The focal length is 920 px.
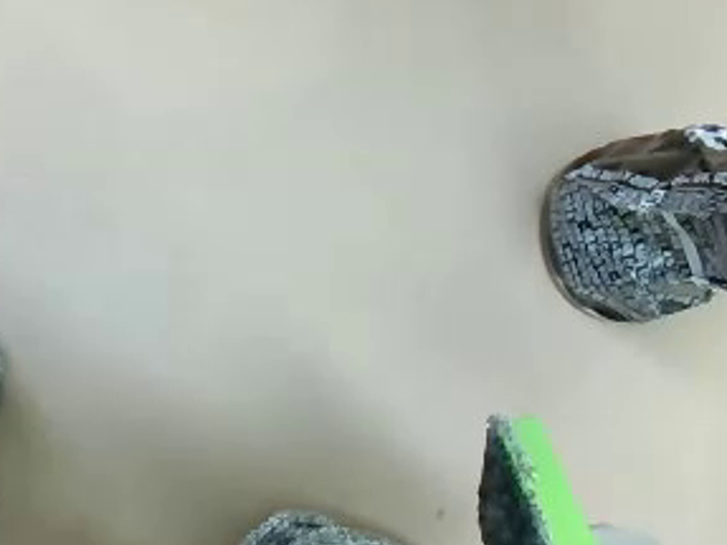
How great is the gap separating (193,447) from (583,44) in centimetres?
18.0

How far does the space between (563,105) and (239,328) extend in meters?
0.128

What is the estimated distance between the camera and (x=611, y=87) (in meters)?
0.301

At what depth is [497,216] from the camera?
11.20 inches

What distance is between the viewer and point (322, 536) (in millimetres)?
252

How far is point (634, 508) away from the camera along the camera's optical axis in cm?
29.5

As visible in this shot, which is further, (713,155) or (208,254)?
(208,254)

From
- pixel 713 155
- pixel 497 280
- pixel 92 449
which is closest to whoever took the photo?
pixel 713 155

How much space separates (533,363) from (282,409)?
0.265ft

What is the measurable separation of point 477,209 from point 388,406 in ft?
0.216

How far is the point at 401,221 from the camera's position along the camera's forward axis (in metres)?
0.274

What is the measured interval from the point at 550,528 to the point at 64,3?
20.5cm

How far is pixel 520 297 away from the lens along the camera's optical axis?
11.23 inches

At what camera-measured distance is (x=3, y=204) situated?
0.785 ft

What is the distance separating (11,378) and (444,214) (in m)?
0.136

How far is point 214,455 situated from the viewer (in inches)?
9.99

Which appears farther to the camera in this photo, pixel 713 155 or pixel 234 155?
pixel 234 155

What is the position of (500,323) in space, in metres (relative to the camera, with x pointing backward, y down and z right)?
(-0.283, 0.016, 0.042)

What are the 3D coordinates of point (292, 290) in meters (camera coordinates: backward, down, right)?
(-0.263, 0.005, -0.020)

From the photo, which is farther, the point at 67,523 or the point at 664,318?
the point at 664,318

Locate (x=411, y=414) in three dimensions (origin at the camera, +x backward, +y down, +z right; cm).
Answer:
(-27.2, 4.2, 1.5)

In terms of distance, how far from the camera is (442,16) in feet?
0.928

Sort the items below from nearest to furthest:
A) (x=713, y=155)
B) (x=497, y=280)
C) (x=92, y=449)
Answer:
(x=713, y=155)
(x=92, y=449)
(x=497, y=280)
